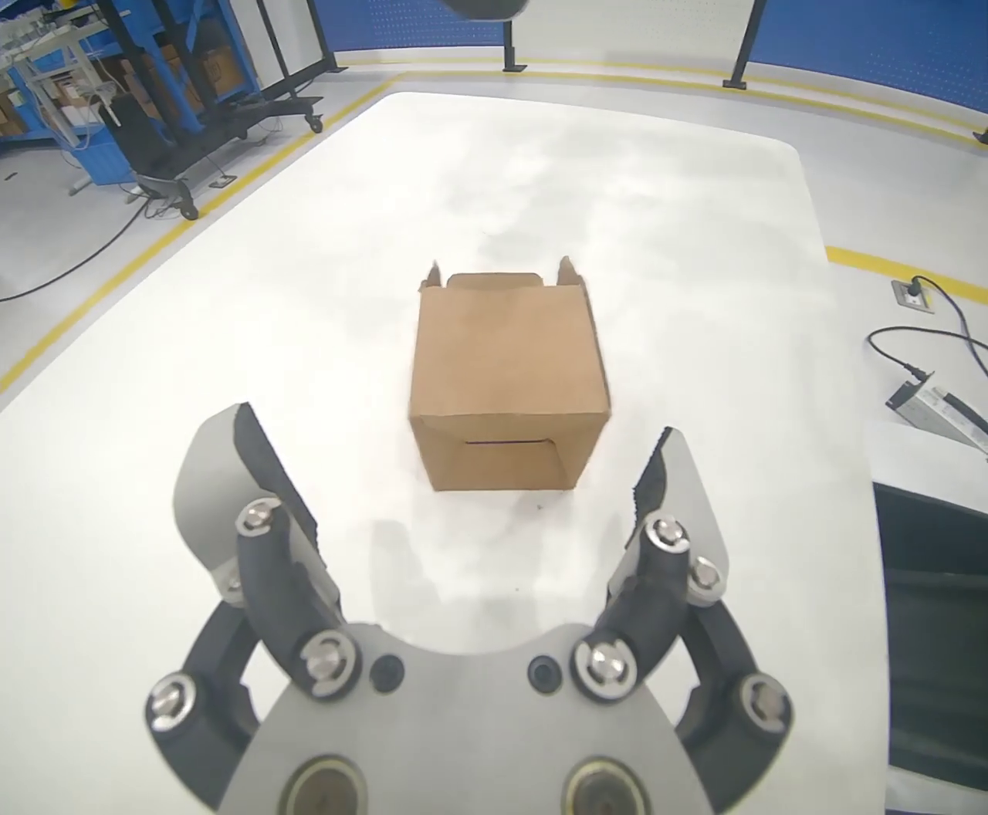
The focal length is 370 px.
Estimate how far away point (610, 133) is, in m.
0.460
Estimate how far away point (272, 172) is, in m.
1.887
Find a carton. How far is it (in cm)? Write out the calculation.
Location: (504, 384)
Endpoints: (411, 375), (605, 374)
Apparent size = sqrt((605 - 411)**2 + (375 - 374)**2) = 194 px
Real size ~ 8.0 cm
Depth = focal length * real size / apparent size = 370 * 8.0 / 194 = 15.3 cm
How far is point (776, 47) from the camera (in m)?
1.877
